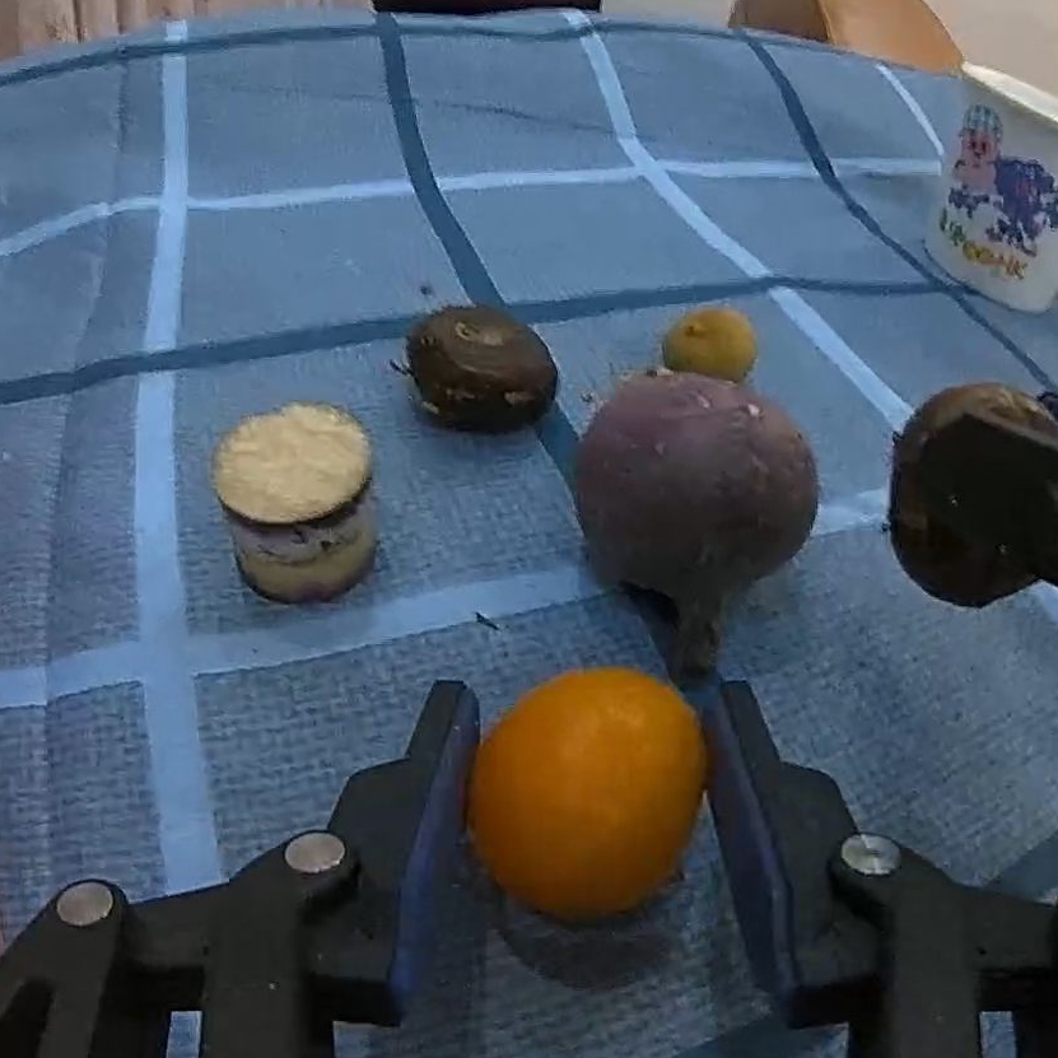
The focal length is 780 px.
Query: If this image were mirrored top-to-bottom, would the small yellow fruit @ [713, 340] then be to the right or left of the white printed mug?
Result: left
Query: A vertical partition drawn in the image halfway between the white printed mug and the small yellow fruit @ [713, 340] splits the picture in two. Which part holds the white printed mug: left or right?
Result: right
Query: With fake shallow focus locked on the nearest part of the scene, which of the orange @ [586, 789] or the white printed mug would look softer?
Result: the white printed mug
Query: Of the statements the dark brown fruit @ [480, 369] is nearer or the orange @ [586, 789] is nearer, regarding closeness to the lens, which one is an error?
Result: the dark brown fruit is nearer
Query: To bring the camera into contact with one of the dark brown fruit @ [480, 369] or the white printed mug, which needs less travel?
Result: the dark brown fruit
